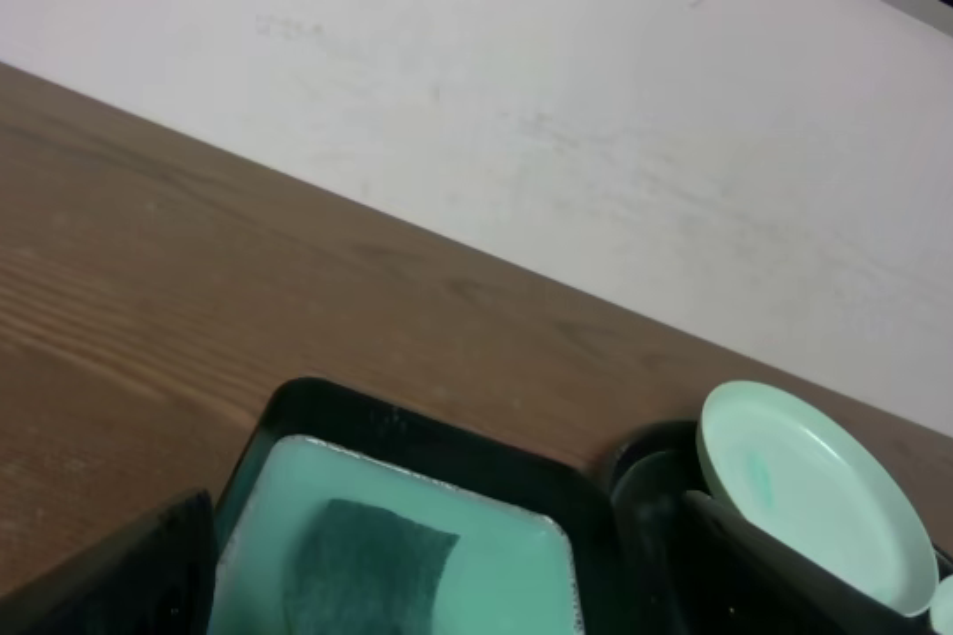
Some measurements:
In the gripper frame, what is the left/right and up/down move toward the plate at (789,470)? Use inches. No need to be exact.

You'd move 11 inches right and 9 inches down.

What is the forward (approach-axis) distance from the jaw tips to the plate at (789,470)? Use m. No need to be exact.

Something like 0.28 meters.

